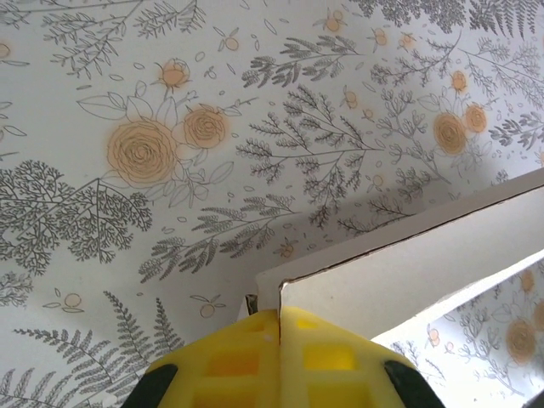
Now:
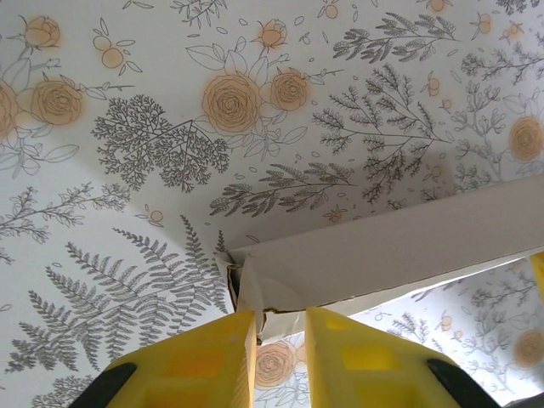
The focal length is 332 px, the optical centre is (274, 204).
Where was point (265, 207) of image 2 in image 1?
[205, 259]
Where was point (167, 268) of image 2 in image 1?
[97, 362]
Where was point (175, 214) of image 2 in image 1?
[97, 292]
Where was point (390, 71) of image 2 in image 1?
[305, 92]
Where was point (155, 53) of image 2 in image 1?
[40, 113]
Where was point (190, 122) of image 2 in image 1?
[97, 181]
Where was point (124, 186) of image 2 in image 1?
[22, 273]
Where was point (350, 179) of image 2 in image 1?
[293, 207]
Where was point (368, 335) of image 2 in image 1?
on the gripper
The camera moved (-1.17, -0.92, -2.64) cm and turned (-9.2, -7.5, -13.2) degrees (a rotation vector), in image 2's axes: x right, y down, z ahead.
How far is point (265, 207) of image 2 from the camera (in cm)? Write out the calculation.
Match in image 1: (205, 259)
Lens distortion: small
Corrected for the turn = (205, 259) rotated by (9.2, 7.5, 13.2) degrees = (245, 193)
Parallax in x = 245 - 265 = -20 px
Pixels from centre = 245 - 274 = -29 px
Depth = (focal length × move right - pixels from centre × move ahead) / parallax = (332 × (-1.17) - (-29) × (-2.64)) / (-20) = (-388.44 - 76.56) / (-20) = -465 / (-20) = 23.2 cm
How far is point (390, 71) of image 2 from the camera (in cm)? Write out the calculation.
Match in image 1: (305, 92)
Lens distortion: small
Corrected for the turn = (305, 92) rotated by (9.2, 7.5, 13.2) degrees = (387, 42)
Parallax in y = 42 - 71 = -29 px
Pixels from centre = 42 - 204 = -162 px
Depth = (focal length × move down - pixels from centre × move ahead) / parallax = (332 × (-0.92) - (-162) × (-2.64)) / (-29) = (-305.44 - 427.68) / (-29) = -733.12 / (-29) = 25.3 cm
